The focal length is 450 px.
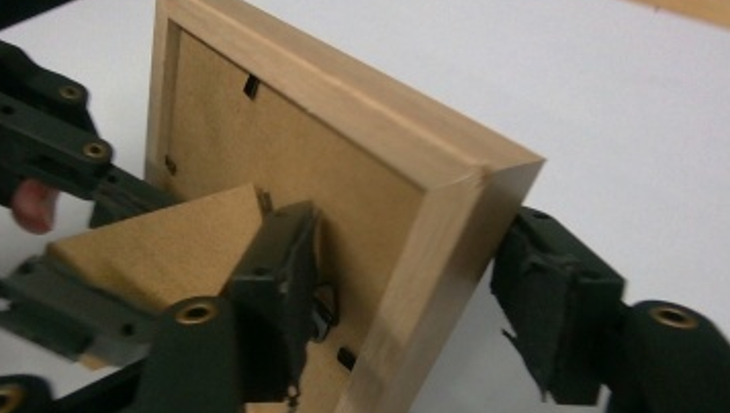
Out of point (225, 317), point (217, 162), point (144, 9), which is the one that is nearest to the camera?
point (225, 317)

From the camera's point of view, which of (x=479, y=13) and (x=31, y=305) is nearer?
(x=31, y=305)

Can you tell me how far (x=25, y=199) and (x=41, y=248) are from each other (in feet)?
0.311

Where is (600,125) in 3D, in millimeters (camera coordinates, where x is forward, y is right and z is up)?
(231, 122, 42)

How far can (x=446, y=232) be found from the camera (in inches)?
2.91

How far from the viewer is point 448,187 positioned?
73 mm

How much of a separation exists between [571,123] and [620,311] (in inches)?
7.37

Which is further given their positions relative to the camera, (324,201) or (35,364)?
(35,364)

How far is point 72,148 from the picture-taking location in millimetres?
130

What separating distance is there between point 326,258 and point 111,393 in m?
0.048

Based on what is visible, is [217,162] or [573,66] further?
[573,66]

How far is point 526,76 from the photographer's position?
0.264 m

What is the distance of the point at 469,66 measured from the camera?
0.276 m

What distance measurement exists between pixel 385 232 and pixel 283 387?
0.034m

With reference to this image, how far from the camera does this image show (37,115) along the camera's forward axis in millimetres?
129

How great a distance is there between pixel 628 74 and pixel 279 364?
0.266m

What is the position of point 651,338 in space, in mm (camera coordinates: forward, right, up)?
(63, 41, -19)

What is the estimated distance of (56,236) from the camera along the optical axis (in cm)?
22.8

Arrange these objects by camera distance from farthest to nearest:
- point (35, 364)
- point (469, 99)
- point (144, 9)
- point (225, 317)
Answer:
point (144, 9)
point (469, 99)
point (35, 364)
point (225, 317)

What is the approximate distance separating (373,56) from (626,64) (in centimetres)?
15.2

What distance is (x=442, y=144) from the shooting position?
75 mm

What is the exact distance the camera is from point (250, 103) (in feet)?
0.372

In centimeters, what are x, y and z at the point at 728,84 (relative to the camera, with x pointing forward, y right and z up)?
(23.9, 19.5, 6.5)
